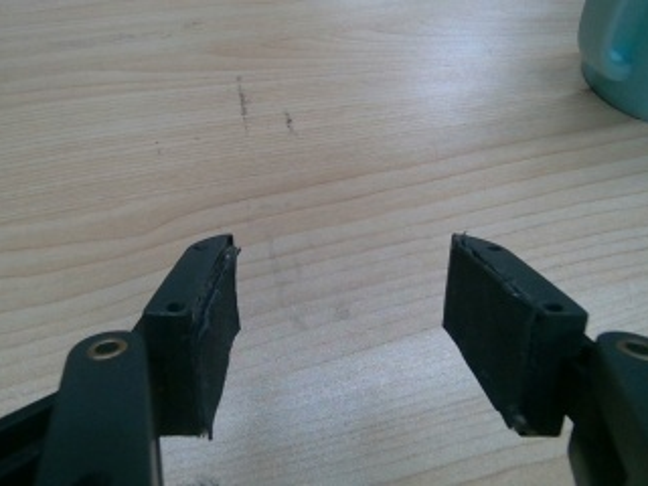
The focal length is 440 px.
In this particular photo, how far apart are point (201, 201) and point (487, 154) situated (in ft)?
0.436

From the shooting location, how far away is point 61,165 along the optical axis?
196 millimetres

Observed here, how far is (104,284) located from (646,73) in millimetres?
251

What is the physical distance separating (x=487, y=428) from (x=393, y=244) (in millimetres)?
74

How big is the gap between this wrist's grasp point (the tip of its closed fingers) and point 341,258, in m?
0.064

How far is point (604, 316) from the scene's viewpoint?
17.0 centimetres

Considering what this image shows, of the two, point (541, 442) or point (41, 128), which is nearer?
point (541, 442)

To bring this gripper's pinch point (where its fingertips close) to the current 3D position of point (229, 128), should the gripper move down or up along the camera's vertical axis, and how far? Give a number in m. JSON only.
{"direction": "up", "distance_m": 0.063}

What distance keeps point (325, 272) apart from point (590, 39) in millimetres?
158

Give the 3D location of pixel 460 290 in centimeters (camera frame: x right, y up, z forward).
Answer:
(3.1, -1.1, 10.1)

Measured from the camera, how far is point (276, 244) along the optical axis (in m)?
0.179

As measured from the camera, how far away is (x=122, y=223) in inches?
7.12

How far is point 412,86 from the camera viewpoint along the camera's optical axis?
0.233 metres

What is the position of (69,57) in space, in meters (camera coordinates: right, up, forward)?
(-0.141, 0.103, 0.234)

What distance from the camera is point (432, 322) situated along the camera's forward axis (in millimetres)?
165

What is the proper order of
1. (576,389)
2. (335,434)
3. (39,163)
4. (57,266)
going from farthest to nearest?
(39,163), (57,266), (335,434), (576,389)

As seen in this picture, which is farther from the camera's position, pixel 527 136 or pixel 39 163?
pixel 527 136

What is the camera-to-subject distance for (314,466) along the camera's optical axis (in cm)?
13.8

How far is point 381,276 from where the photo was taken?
174mm

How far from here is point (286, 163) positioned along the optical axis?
202 millimetres

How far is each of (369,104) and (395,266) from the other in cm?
9.3

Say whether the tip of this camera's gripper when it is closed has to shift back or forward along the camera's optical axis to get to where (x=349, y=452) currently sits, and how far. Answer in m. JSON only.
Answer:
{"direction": "forward", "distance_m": 0.027}

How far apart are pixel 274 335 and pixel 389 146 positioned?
10.6 centimetres

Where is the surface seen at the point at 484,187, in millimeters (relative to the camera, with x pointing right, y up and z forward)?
(71, 25, 200)

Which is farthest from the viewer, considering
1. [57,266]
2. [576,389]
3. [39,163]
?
[39,163]

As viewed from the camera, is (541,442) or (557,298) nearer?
(557,298)

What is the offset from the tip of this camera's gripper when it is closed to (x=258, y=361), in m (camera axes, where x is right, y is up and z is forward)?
(-0.026, -0.034, 0.040)
